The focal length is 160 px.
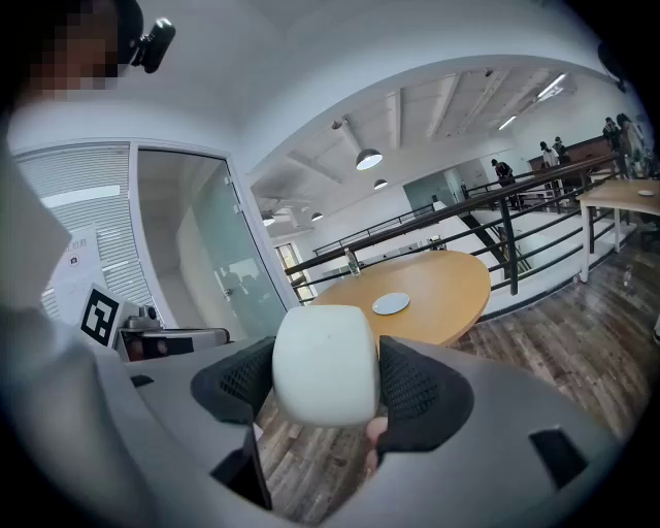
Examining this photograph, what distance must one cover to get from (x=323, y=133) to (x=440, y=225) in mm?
4591

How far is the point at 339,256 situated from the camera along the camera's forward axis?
1.431 m

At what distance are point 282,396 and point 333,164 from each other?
6.100 meters

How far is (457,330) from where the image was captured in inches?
12.66

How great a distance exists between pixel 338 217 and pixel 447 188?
474.1 cm

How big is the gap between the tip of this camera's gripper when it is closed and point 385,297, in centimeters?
63.6

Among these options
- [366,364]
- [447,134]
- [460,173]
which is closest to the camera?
[366,364]

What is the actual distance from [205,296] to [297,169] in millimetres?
4169

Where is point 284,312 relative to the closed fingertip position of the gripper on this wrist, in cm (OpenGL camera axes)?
(-44.8, -49.3, -140.2)

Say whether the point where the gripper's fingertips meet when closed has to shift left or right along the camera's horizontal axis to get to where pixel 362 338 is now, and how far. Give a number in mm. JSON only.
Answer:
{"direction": "right", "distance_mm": 25}

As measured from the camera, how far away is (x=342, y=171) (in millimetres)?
5799

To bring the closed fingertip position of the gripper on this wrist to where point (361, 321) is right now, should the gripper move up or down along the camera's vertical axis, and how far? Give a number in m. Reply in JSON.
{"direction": "up", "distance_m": 0.018}

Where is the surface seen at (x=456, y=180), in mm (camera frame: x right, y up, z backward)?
(4981, 3068, -4674)

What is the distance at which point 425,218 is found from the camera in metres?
1.078

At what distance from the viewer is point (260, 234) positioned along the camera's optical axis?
4.839ft

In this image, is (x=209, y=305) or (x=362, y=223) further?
(x=362, y=223)

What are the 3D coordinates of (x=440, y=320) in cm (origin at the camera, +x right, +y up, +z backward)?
(33.7, -18.3, -39.1)

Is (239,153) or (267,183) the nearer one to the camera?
(239,153)

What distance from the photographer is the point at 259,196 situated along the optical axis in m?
4.473

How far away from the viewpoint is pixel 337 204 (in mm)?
6727

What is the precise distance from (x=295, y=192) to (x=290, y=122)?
4544 millimetres

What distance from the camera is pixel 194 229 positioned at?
1.450 meters

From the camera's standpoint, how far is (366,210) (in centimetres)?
650.8

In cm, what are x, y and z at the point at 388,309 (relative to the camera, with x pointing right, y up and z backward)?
(23.1, -19.6, -56.6)

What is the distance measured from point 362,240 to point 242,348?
1.320 metres

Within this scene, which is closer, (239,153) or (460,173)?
(239,153)

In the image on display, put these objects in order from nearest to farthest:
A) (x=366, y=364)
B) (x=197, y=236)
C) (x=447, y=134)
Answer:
1. (x=366, y=364)
2. (x=197, y=236)
3. (x=447, y=134)
